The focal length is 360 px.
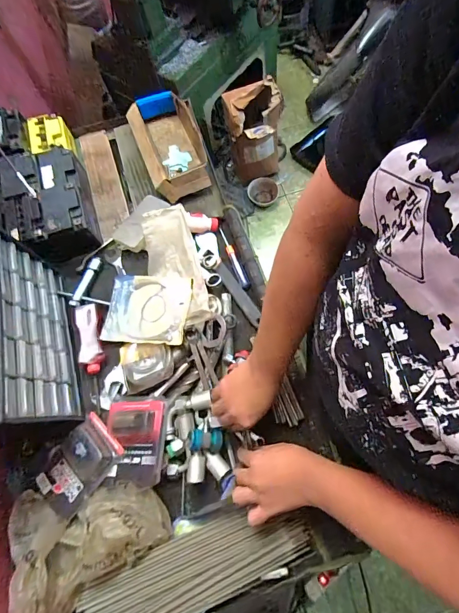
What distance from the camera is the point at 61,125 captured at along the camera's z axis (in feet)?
2.603

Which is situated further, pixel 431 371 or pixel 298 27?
pixel 298 27

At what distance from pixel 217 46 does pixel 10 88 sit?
71.3 centimetres

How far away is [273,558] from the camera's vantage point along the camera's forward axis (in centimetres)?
57.3

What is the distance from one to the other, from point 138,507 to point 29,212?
0.549 metres

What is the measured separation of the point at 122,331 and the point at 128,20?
1158 millimetres

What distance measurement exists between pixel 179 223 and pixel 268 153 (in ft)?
3.136

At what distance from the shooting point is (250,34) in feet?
4.105

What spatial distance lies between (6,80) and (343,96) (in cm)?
133.2

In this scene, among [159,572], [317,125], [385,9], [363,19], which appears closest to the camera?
[159,572]

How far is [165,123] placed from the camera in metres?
0.850

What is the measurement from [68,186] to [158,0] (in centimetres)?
84.9

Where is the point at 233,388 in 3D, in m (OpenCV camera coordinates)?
(0.012, 0.115, 0.574)

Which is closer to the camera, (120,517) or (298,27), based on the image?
(120,517)

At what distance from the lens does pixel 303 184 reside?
5.251 ft

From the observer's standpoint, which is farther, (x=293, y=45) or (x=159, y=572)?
(x=293, y=45)

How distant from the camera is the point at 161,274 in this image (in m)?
0.707

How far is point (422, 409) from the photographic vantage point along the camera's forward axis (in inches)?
10.41

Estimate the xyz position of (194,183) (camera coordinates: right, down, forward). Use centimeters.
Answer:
(-7.3, -28.2, 77.0)

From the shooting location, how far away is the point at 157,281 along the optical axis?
27.76 inches

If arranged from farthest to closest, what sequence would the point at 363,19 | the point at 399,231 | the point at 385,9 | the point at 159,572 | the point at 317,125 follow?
the point at 317,125
the point at 363,19
the point at 385,9
the point at 159,572
the point at 399,231

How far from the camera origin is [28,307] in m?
0.622

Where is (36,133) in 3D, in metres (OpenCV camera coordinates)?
(-0.418, -0.391, 0.785)
